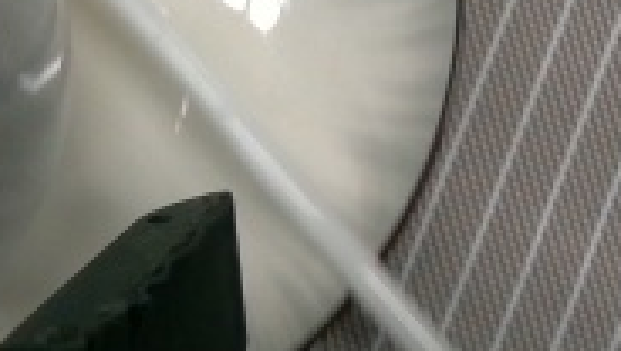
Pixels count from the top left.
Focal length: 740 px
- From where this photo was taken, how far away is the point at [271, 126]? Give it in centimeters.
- Its depth is about 16.3 centimeters.
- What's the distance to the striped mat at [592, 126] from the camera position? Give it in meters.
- Its depth is about 0.163 meters.
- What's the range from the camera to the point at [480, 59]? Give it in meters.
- The camera is 0.166 meters from the point at [480, 59].
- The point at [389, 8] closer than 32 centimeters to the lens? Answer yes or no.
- yes
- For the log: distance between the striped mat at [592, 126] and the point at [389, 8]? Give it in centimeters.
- About 5.4 centimeters.
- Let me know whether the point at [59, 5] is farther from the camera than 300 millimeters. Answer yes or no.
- no
